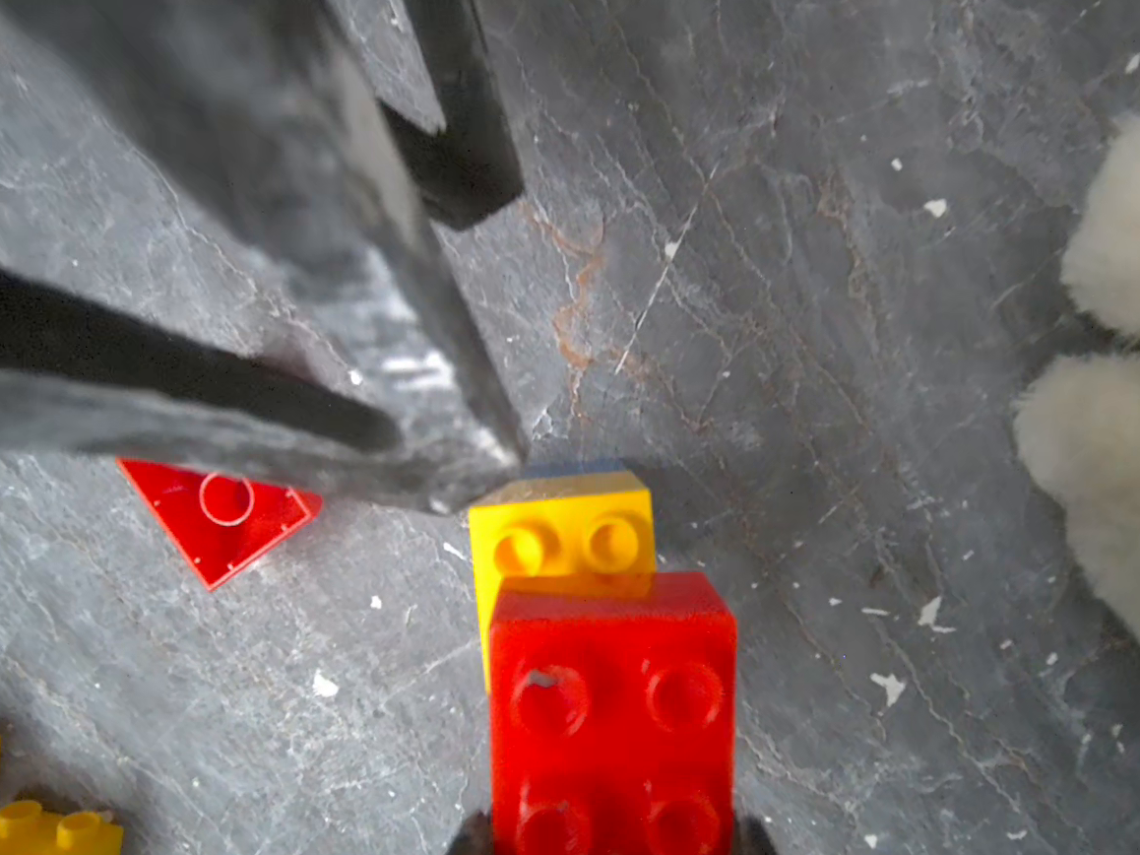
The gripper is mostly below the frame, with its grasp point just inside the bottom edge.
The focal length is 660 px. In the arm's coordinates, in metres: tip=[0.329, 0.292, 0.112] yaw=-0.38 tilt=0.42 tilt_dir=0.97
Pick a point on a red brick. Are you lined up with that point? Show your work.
Red brick: pixel (611, 698)
Where the gripper would land: (628, 848)
Offset right in the image ~ -0.004 m
Offset up in the image ~ 0.025 m
Image right, in the arm's axes = (cos(yaw), sin(yaw)) = (cos(-0.38), sin(-0.38)) = (0.929, -0.371)
Image up, in the arm's axes = (-sin(yaw), cos(yaw)) = (0.371, 0.929)
Move = offset right * image right + offset up * image up = -0.004 * (0.929, -0.371) + 0.025 * (0.371, 0.929) = (0.006, 0.025) m
Goal = tip + move = (0.329, 0.292) + (0.006, 0.025) = (0.335, 0.317) m
Distance to move = sqrt(0.006**2 + 0.025**2) = 0.026 m
Lined up (within 0.02 m)? 0.026 >= 0.02, so no
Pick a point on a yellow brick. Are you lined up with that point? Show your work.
Yellow brick: pixel (563, 535)
Where the gripper would land: (628, 848)
Offset right in the image ~ -0.010 m
Offset up in the image ~ 0.040 m
Image right, in the arm's axes = (cos(yaw), sin(yaw)) = (cos(-0.38), sin(-0.38)) = (0.929, -0.371)
Image up, in the arm's axes = (-sin(yaw), cos(yaw)) = (0.371, 0.929)
Move = offset right * image right + offset up * image up = -0.010 * (0.929, -0.371) + 0.040 * (0.371, 0.929) = (0.006, 0.041) m
Goal = tip + move = (0.329, 0.292) + (0.006, 0.041) = (0.335, 0.333) m
Distance to move = sqrt(0.006**2 + 0.041**2) = 0.041 m
Lined up (within 0.02 m)? 0.041 >= 0.02, so no
